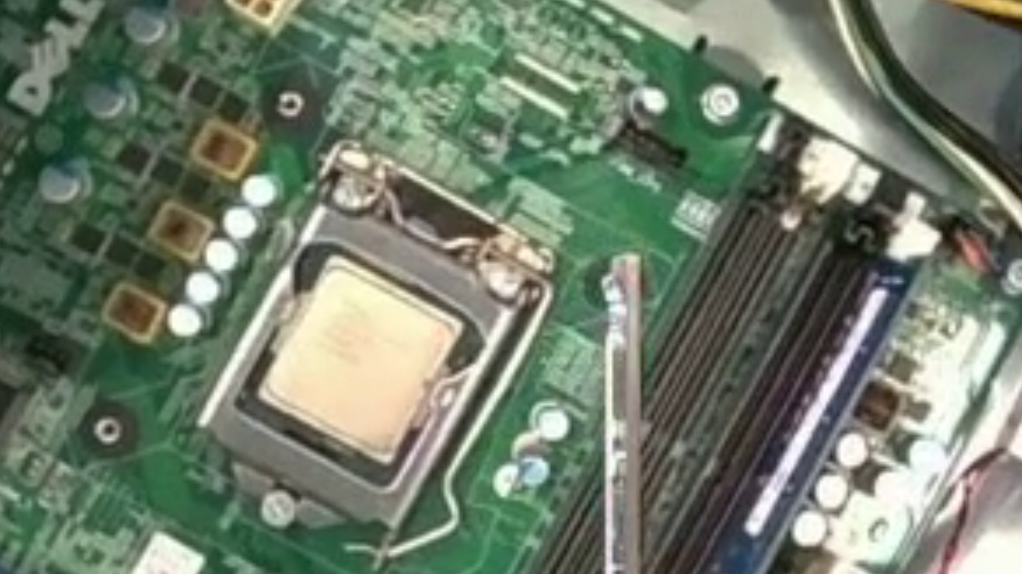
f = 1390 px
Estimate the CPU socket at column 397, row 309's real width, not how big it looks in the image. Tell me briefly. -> Somewhere near 4.8 centimeters.
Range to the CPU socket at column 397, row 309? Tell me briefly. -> Around 27.6 centimeters.
